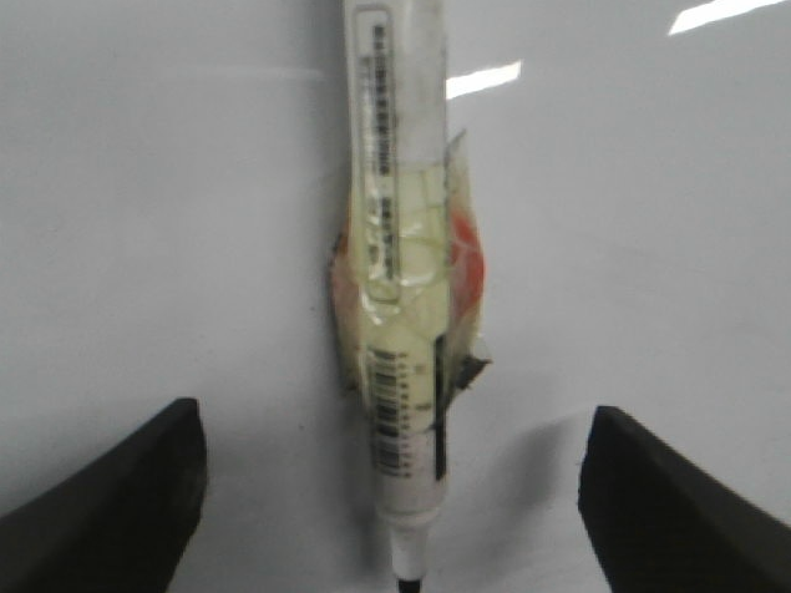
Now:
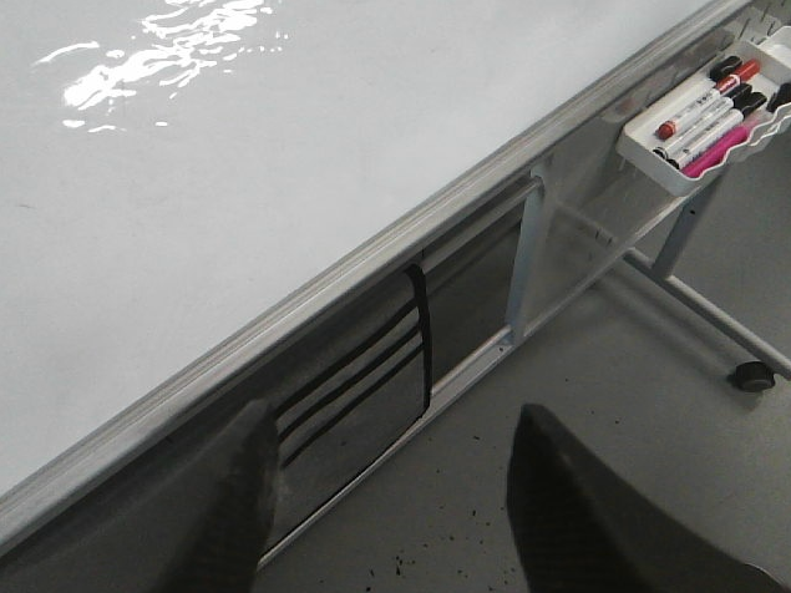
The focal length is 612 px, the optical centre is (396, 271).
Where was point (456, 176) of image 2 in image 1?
out of view
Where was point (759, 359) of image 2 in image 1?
out of view
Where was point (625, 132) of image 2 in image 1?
out of view
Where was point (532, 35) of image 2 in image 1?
out of view
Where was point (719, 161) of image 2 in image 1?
out of view
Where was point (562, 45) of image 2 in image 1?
out of view
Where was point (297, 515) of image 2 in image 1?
out of view
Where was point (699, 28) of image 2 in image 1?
out of view
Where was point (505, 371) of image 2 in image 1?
out of view
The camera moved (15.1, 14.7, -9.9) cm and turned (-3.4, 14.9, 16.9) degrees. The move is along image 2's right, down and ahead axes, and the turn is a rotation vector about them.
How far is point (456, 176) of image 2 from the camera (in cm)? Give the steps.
In image 1: out of view, so can't triangulate
Depth: about 37.1 cm
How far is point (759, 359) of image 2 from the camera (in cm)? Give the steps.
In image 1: out of view, so can't triangulate
Depth: about 113.4 cm
